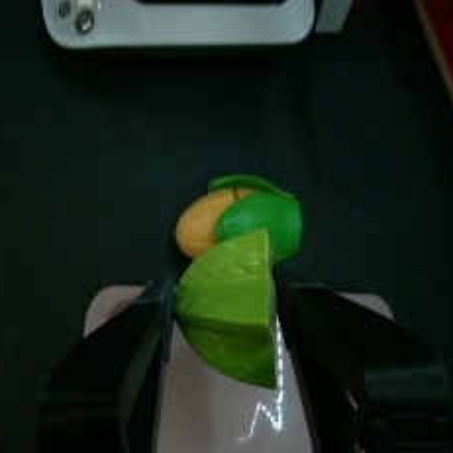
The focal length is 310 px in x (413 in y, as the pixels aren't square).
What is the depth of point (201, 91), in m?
0.221
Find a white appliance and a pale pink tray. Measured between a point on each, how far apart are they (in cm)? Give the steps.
White appliance: at (183, 16), depth: about 18.5 cm
Pale pink tray: at (253, 440), depth: about 19.6 cm
Offset in the image plane: about 20.2 cm
Depth offset = 19.6 - 18.5 = 1.1 cm
Distance = sqrt(offset in the image plane^2 + depth offset^2) = sqrt(20.2^2 + 1.1^2) = 20.2 cm
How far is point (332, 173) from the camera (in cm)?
22.9
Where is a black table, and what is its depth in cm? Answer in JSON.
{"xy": [75, 175], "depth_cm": 20.0}
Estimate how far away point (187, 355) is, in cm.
19.6
